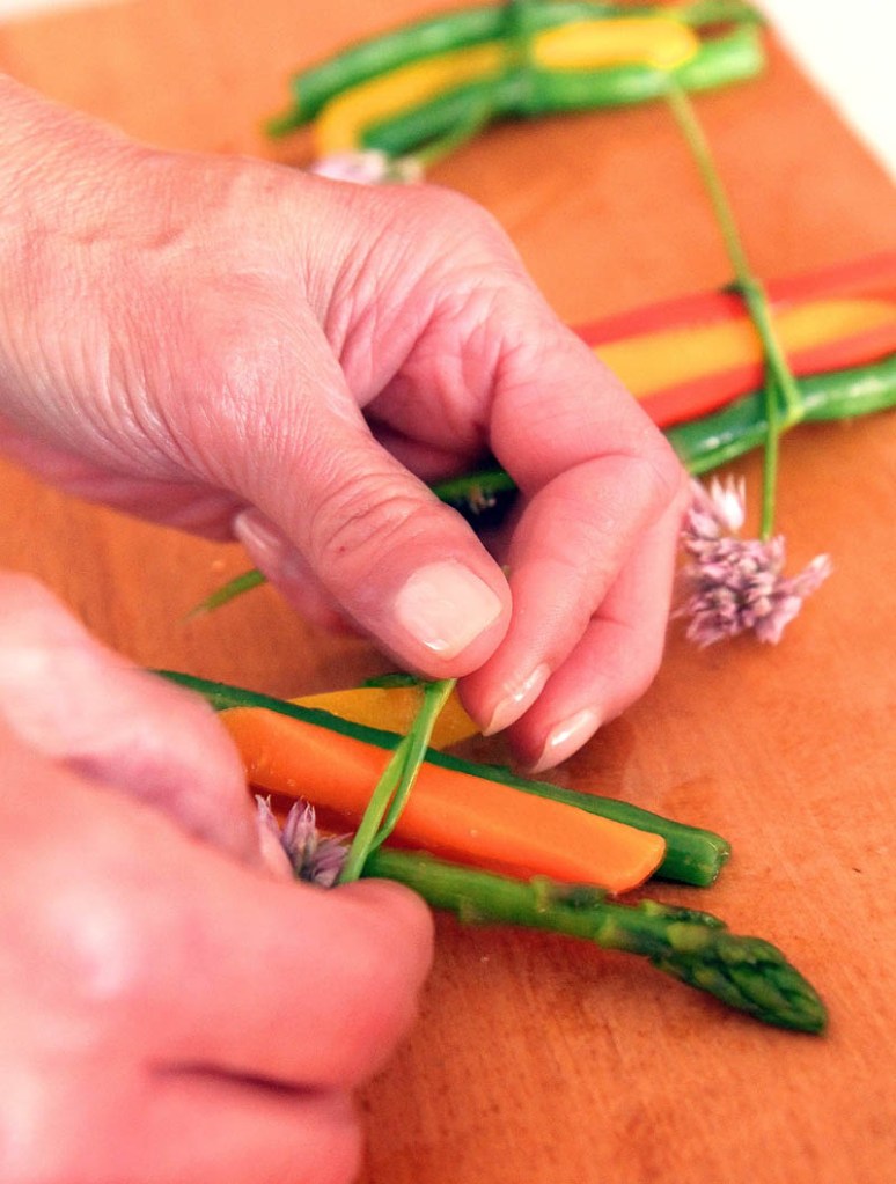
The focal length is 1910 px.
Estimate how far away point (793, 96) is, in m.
0.424
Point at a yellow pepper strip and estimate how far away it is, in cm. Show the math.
Pixel: (494, 59)
Opposite edges: (317, 116), (683, 23)
Apparent size = √((683 − 317)² + (116 − 23)²) = 378 px
Real size ≈ 8.7 cm
Depth = focal length × real size / apparent size = 1910 × 8.7 / 378 = 44.0 cm
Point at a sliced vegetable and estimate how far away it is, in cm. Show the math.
Pixel: (676, 836)
Opposite edges: (164, 670), (728, 855)
Apparent size = √((728 − 164)² + (855 − 670)²) = 594 px
Real size ≈ 8.2 cm
Depth = focal length × real size / apparent size = 1910 × 8.2 / 594 = 26.4 cm
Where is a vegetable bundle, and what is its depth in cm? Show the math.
Pixel: (513, 847)
Opposite edges: (171, 677), (825, 1014)
Apparent size = √((825 − 171)² + (1014 − 677)²) = 736 px
Real size ≈ 9.9 cm
Depth = focal length × real size / apparent size = 1910 × 9.9 / 736 = 25.7 cm
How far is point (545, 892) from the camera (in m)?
0.245
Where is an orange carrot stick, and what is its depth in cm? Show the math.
Pixel: (443, 807)
Opposite edges: (220, 718), (653, 870)
Apparent size = √((653 − 220)² + (870 − 718)²) = 459 px
Real size ≈ 6.2 cm
Depth = focal length × real size / apparent size = 1910 × 6.2 / 459 = 25.8 cm
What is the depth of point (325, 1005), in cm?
21.7
